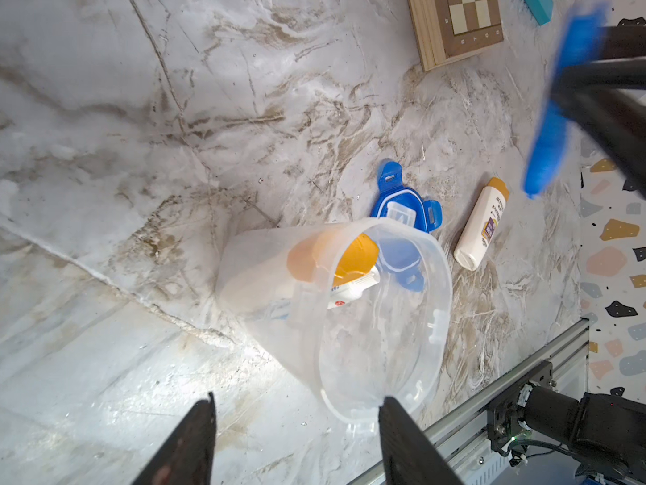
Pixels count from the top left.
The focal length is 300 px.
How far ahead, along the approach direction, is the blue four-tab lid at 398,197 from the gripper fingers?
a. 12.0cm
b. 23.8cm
b
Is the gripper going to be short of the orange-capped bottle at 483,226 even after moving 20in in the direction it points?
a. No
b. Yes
a
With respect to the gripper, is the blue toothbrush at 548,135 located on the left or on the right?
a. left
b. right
b
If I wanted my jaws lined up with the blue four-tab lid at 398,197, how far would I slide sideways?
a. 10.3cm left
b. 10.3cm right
b
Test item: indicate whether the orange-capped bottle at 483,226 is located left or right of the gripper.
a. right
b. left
a
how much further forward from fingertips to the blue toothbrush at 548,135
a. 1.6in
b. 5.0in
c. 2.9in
b
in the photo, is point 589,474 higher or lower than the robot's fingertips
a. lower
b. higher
a
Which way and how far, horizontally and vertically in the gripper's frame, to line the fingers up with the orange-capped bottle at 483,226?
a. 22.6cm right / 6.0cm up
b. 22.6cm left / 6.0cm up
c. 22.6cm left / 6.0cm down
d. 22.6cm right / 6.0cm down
d
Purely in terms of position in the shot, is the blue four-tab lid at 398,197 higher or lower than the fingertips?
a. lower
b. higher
b
